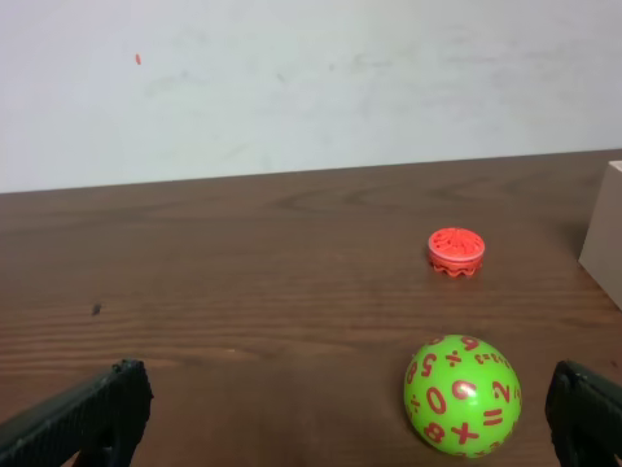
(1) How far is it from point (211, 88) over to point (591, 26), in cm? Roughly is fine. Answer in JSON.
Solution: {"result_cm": 49}
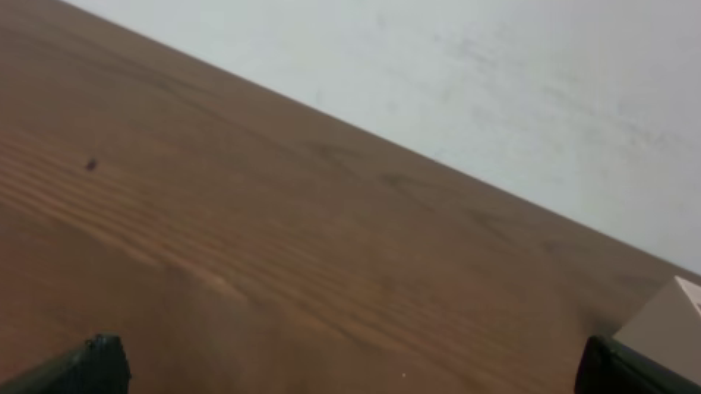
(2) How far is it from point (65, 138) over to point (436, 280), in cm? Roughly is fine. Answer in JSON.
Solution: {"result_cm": 33}
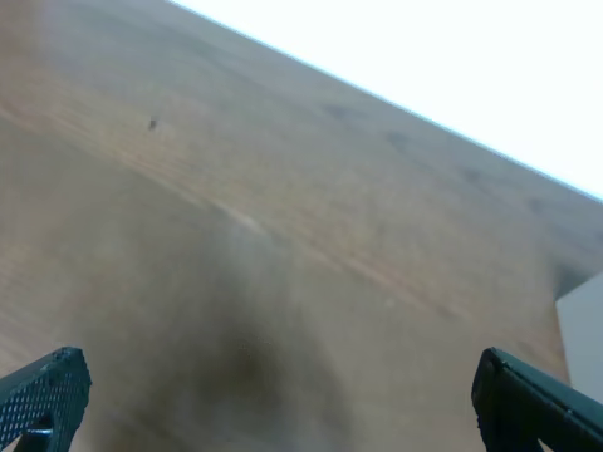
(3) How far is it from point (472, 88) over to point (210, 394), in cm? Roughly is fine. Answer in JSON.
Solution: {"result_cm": 51}
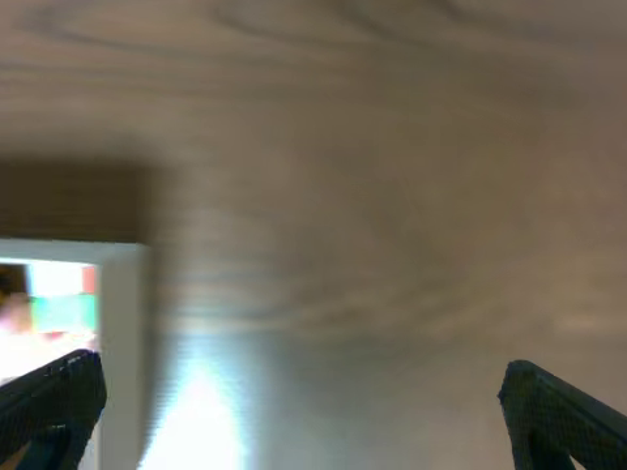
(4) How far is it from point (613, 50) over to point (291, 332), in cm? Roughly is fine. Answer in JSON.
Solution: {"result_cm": 35}
